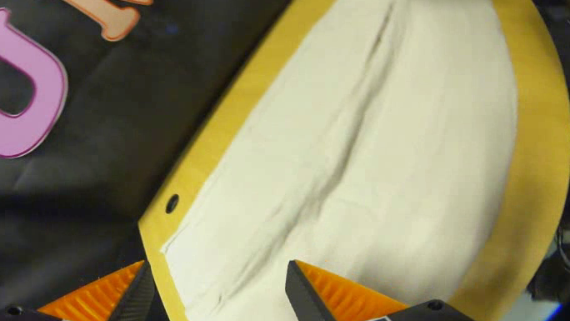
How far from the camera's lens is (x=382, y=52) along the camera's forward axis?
1.330 ft

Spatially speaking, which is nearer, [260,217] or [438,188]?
[438,188]

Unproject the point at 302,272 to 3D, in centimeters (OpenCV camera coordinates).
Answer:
(1.2, 6.9, 13.5)

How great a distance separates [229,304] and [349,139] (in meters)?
0.293

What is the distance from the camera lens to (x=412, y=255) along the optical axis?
0.730 ft

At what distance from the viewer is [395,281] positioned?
0.217 m

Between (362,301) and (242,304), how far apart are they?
243 millimetres

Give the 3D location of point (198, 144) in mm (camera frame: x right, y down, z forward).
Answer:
(-213, -45, 635)

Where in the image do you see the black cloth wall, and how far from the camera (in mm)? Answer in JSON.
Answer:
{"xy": [85, 123], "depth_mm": 437}

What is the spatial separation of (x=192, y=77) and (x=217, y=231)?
1.385 feet

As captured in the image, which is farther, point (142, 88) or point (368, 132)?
point (142, 88)

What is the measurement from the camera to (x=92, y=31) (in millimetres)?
389

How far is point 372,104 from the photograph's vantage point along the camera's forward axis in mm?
364

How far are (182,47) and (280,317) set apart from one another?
0.639 meters

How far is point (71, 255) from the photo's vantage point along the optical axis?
443 millimetres

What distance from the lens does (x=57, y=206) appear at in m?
0.420

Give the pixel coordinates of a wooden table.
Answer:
(543, 123)

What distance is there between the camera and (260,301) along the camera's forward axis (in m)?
0.279

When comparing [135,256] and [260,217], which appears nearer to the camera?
[260,217]
